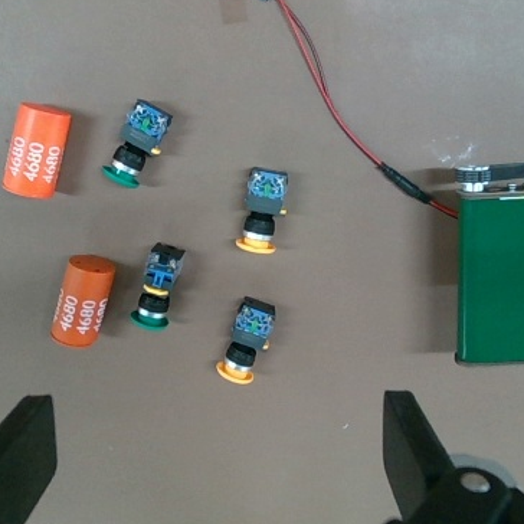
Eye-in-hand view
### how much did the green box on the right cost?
Can't tell its price from the photo.

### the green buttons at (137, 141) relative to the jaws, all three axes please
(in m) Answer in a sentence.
Go 0.100 m left, 0.080 m up and 0.353 m forward.

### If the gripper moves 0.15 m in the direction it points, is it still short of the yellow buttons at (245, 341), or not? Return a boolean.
true

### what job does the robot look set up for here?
Picking or sorting small parts

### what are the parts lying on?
They're on a plain, flat grey-beige surface.

